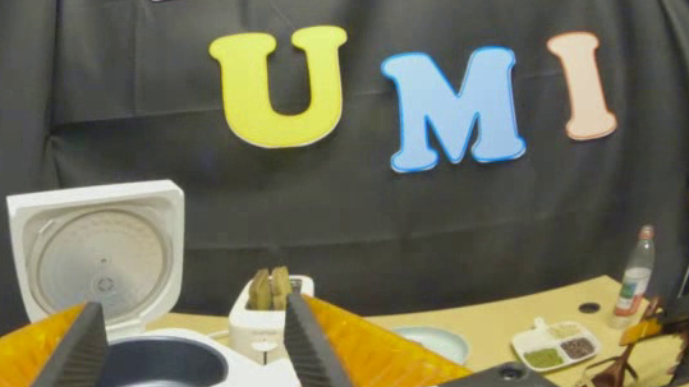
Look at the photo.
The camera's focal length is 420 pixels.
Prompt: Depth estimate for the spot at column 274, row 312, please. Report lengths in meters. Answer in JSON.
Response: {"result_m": 0.668}

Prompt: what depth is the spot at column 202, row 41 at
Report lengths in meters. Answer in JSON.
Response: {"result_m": 0.976}

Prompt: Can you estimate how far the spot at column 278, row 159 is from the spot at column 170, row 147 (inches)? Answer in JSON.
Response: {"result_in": 11.5}

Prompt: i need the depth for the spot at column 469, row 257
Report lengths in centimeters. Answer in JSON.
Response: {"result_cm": 107.2}

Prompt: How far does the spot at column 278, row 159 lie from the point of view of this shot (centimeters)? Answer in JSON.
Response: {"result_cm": 100.9}

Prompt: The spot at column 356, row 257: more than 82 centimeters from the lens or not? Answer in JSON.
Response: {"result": true}

